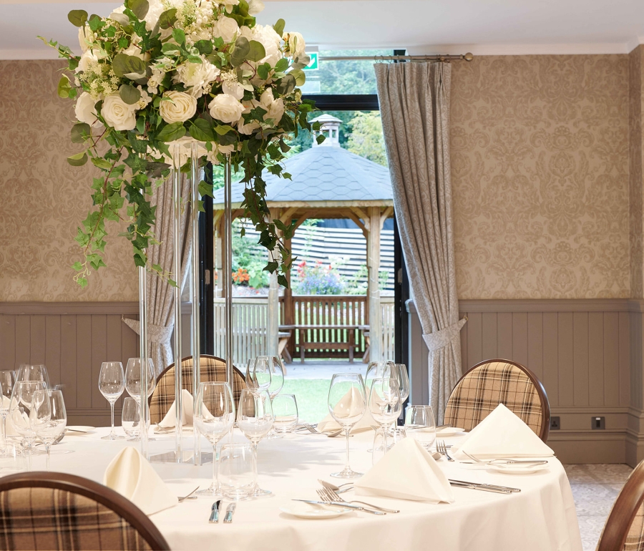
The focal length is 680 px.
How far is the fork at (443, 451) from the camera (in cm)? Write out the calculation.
Edge pixels: (437, 439), (449, 460)
Real span ≈ 6.3 cm
Span in pixels = √((449 − 437)² + (460 − 439)²) = 24 px
Depth = focal length × real span / span in pixels = 680 × 6.3 / 24 = 178.5 cm
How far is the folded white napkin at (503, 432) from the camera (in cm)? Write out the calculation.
Edge pixels: (451, 448), (551, 448)
Real span ≈ 25.3 cm
Span in pixels = 551 − 451 = 100 px
Depth = focal length × real span / span in pixels = 680 × 25.3 / 100 = 172.0 cm
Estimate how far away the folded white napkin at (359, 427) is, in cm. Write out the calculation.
Edge pixels: (316, 428), (376, 422)
Real span ≈ 18.2 cm
Span in pixels = √((376 − 316)² + (428 − 422)²) = 60 px
Depth = focal length × real span / span in pixels = 680 × 18.2 / 60 = 206.3 cm
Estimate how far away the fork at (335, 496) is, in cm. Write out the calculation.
Edge pixels: (316, 491), (399, 511)
Real span ≈ 17.1 cm
Span in pixels = √((399 − 316)² + (511 − 491)²) = 85 px
Depth = focal length × real span / span in pixels = 680 × 17.1 / 85 = 136.8 cm
